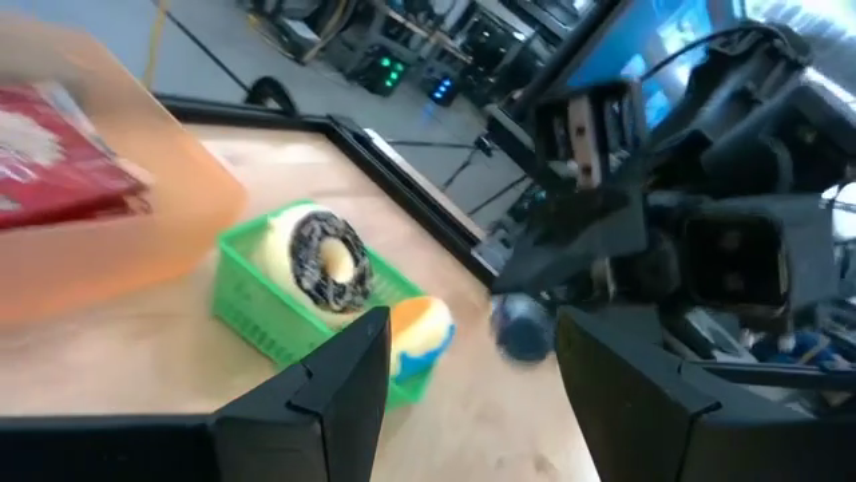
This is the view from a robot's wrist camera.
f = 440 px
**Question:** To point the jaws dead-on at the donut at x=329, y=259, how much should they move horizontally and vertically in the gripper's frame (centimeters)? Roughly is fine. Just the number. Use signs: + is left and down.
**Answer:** (+8, +5)

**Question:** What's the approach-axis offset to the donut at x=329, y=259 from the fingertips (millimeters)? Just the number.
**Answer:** 162

